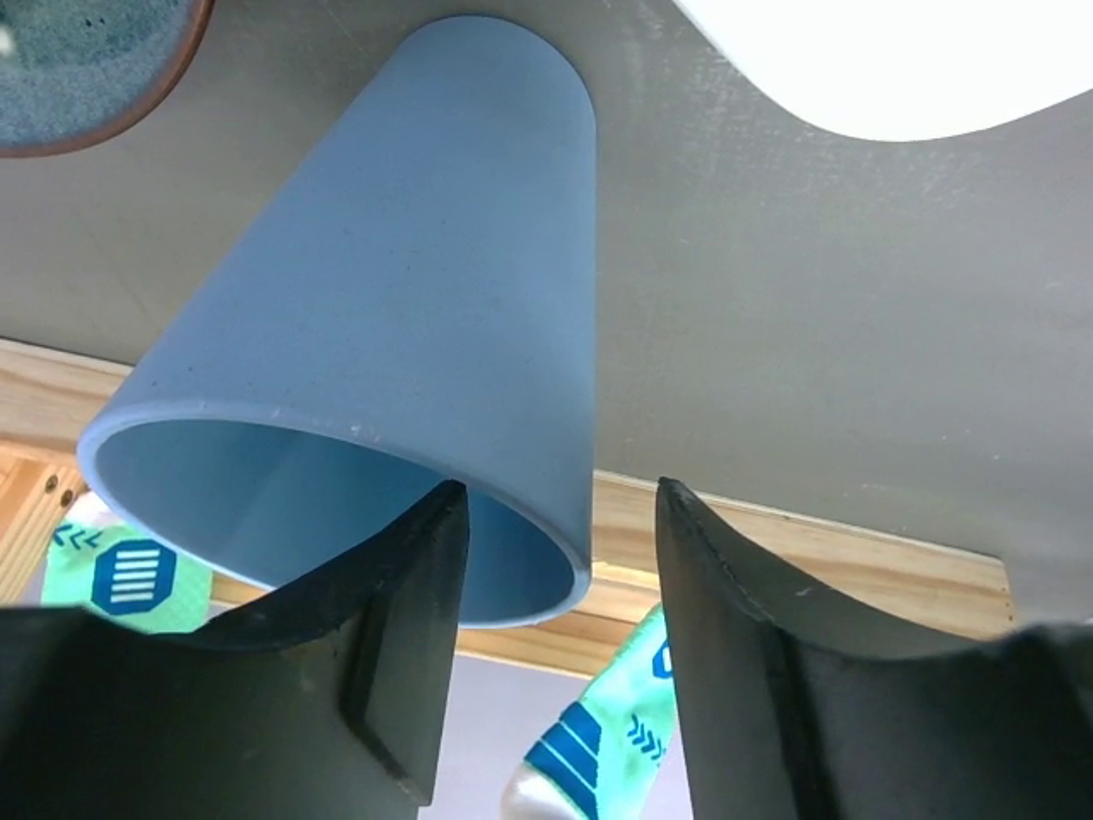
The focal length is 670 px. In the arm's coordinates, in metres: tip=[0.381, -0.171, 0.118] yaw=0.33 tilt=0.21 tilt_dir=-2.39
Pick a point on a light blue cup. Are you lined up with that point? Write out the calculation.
Light blue cup: at (393, 308)
Where the gripper would land: (559, 496)
Error right in the image ~ -0.023 m
Error up in the image ~ 0.062 m
Image right, in the arm's axes = (cos(yaw), sin(yaw)) = (cos(0.33), sin(0.33)) = (0.946, 0.324)
Image up, in the arm's axes = (-sin(yaw), cos(yaw)) = (-0.324, 0.946)
Move = error right * image right + error up * image up = -0.023 * (0.946, 0.324) + 0.062 * (-0.324, 0.946) = (-0.042, 0.051) m
Goal = tip + move = (0.381, -0.171) + (-0.042, 0.051) = (0.339, -0.120) m
Distance to move = sqrt((-0.042)**2 + 0.051**2) = 0.066 m
Lined up (within 0.02 m)? 0.066 >= 0.02, so no
